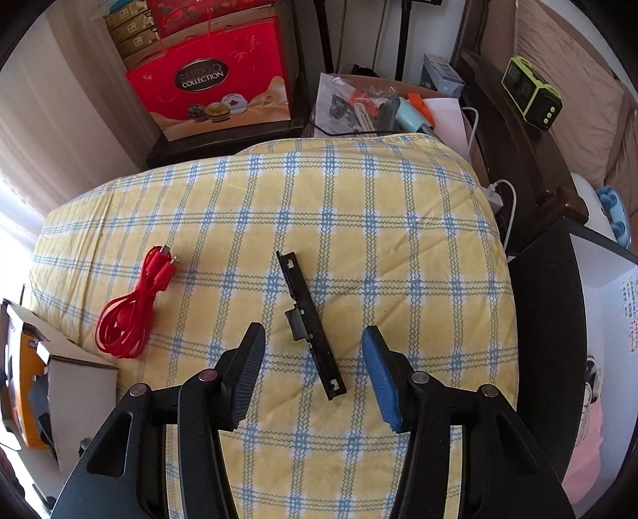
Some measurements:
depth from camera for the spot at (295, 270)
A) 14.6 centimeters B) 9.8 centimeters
A) 14.6 centimeters
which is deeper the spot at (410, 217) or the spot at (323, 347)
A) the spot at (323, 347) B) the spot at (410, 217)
B) the spot at (410, 217)
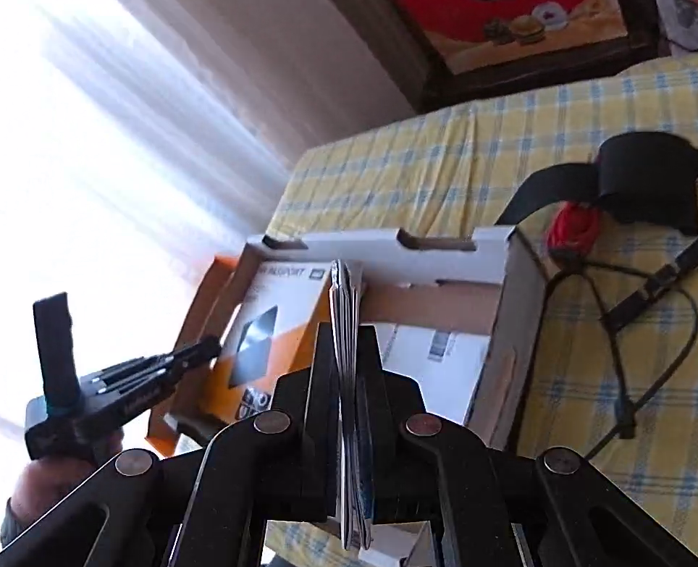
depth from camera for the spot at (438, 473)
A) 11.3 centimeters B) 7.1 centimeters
B) 7.1 centimeters
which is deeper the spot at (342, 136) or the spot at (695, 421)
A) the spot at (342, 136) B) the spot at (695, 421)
A) the spot at (342, 136)
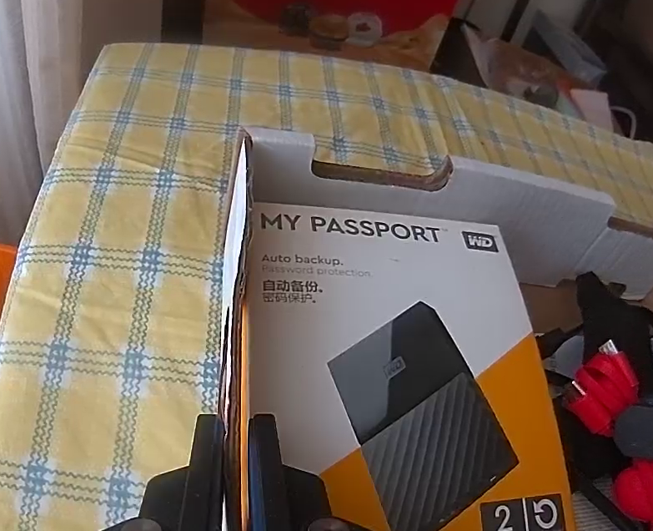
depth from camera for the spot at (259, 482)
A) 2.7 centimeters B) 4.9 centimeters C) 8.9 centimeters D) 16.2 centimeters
C) 8.9 centimeters
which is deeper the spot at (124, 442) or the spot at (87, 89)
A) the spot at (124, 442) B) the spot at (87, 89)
B) the spot at (87, 89)
